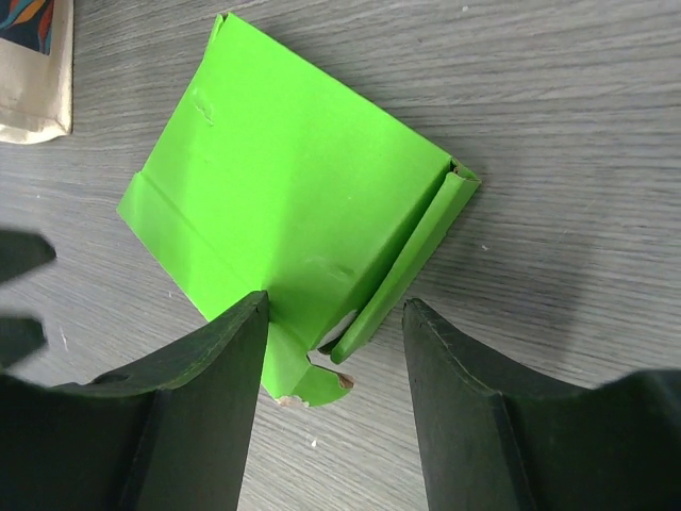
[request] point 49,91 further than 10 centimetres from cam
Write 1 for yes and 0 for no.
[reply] 1
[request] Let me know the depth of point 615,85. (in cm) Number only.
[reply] 11.9
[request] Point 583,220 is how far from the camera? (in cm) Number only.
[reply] 12.6
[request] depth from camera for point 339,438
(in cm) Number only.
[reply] 18.6
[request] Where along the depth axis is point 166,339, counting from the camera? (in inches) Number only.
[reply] 10.2
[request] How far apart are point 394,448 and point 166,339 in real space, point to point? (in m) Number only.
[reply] 0.162
